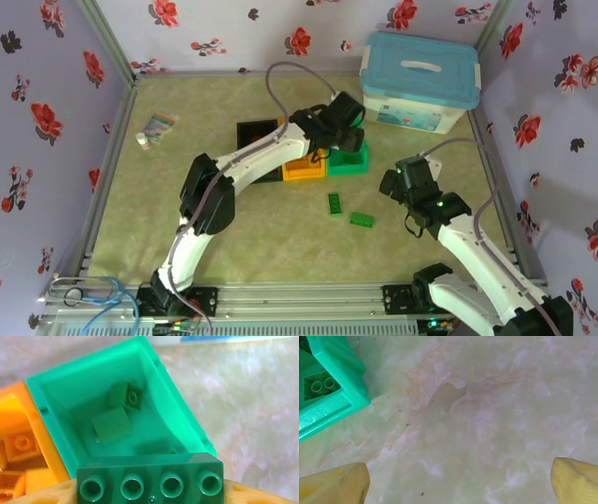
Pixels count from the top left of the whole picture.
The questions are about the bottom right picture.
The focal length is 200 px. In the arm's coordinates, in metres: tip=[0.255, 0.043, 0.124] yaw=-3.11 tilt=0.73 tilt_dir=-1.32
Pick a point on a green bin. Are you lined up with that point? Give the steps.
Green bin: at (332, 354)
Spot straight below the gripper: (481, 458)
Error right in the picture ~ -0.125 m
Error up in the picture ~ 0.096 m
Picture right, in the arm's axes = (cos(yaw), sin(yaw)) = (cos(-3.11), sin(-3.11)) = (-1.000, -0.032)
Picture up, in the arm's axes = (-sin(yaw), cos(yaw)) = (0.032, -1.000)
Move = error right * picture right + error up * picture up = -0.125 * (-1.000, -0.032) + 0.096 * (0.032, -1.000) = (0.128, -0.092) m
New position = tip + move = (0.255, 0.043) + (0.128, -0.092) = (0.383, -0.049) m
Length of the move = sqrt(0.128**2 + (-0.092)**2) = 0.158 m
Lined up (within 0.02 m)? 0.158 >= 0.02, so no
